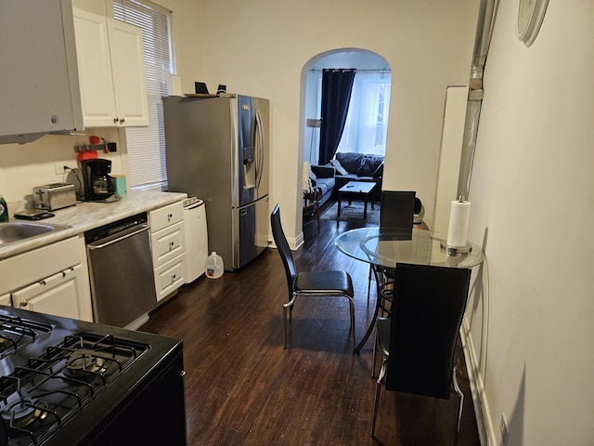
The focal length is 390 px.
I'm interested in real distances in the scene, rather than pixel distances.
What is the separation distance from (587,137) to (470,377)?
1747mm

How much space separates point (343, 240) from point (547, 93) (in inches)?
60.1

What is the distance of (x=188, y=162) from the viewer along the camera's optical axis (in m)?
3.84

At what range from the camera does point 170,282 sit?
3264 millimetres

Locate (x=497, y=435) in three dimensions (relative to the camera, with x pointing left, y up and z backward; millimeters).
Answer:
(-894, -948, -1744)

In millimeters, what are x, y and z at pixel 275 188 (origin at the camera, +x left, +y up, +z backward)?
(267, 426, -4773)

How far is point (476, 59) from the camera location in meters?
3.39

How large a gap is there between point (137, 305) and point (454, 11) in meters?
3.88

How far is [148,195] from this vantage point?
324cm

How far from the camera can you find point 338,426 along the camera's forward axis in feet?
6.62

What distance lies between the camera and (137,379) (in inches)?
37.4

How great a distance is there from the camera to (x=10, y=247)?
1.89 meters

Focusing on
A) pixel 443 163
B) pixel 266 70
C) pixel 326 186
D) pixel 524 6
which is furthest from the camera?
pixel 326 186

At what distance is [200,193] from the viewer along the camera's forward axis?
12.7 ft

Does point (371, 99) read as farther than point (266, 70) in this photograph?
Yes

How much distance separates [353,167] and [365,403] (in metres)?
6.30

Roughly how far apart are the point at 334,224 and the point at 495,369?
14.1ft

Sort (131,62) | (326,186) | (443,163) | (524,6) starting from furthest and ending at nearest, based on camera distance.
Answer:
(326,186)
(443,163)
(131,62)
(524,6)

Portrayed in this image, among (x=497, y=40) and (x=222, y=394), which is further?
(x=497, y=40)

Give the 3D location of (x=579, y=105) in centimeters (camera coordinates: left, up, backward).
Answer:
(-89, 37, -123)

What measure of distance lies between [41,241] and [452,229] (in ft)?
7.70

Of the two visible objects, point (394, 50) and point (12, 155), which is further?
point (394, 50)

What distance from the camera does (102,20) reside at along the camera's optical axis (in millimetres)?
2729
